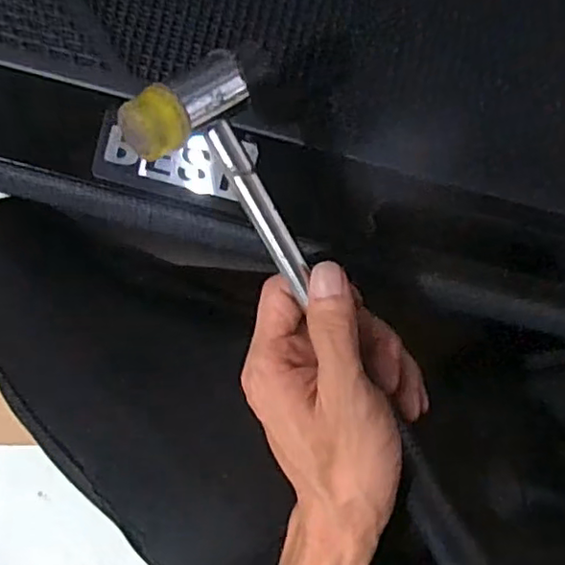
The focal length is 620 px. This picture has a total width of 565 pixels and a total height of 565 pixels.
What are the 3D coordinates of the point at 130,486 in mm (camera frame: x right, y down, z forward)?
(-101, 136, 409)

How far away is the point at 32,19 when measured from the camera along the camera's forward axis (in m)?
0.30

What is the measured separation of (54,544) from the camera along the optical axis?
24.26 inches

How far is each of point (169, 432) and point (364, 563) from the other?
0.590ft

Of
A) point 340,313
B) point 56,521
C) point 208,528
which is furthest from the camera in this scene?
point 56,521

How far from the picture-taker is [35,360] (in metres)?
0.43

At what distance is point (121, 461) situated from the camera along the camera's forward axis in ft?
1.35

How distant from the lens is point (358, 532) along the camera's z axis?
269 millimetres

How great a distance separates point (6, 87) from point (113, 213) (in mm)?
77

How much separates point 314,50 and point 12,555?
22.36 inches

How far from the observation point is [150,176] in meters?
0.30

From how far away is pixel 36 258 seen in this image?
423mm

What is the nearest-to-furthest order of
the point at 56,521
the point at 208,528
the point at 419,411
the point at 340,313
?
the point at 340,313 < the point at 419,411 < the point at 208,528 < the point at 56,521

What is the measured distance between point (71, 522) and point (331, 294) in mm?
491

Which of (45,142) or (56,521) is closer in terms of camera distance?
(45,142)

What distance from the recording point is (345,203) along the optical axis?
0.31 meters

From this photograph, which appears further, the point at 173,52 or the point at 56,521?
the point at 56,521

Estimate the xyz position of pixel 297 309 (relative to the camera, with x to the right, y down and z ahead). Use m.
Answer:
(0.007, 0.012, 0.272)

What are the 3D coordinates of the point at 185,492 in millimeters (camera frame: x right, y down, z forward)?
(-64, 139, 404)

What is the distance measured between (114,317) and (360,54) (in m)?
0.23

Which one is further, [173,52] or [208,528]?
[208,528]

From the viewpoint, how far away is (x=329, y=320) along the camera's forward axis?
0.830 feet
